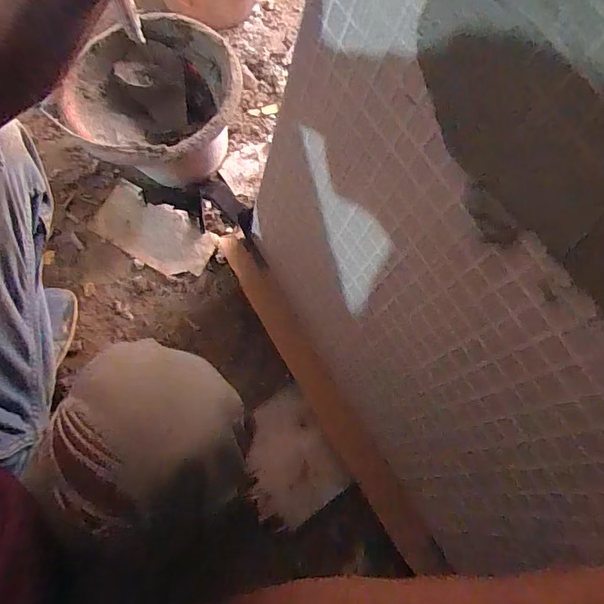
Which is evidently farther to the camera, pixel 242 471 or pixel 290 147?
pixel 290 147

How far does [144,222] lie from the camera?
0.781m

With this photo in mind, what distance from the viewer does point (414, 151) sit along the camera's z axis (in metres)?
0.366

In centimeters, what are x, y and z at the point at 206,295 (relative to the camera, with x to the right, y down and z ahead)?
(-15.6, -1.0, 74.8)

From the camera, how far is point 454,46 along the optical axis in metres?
0.296

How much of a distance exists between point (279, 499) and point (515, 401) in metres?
0.380

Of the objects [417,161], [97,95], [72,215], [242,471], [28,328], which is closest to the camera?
[242,471]

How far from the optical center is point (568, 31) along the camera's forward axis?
0.781 ft

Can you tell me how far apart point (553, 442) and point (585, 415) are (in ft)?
0.154

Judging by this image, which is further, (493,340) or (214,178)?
(214,178)

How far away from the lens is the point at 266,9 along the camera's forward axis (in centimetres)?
92.1

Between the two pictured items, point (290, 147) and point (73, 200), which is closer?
point (290, 147)

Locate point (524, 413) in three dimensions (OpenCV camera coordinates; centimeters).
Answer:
(18.5, 9.2, 37.8)

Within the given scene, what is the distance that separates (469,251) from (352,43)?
0.194 metres

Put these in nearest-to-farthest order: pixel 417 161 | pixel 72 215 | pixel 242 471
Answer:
pixel 242 471 < pixel 417 161 < pixel 72 215

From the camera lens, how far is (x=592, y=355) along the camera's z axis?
304 mm

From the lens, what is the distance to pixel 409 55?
1.078ft

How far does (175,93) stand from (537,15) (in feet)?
2.058

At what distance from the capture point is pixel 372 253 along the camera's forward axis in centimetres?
47.0

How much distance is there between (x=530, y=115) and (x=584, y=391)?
0.192 metres

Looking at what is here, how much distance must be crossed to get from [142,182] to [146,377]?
0.599 m

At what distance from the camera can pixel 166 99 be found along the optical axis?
750 mm

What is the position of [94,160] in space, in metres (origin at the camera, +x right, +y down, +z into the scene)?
(-0.372, -0.254, 0.817)
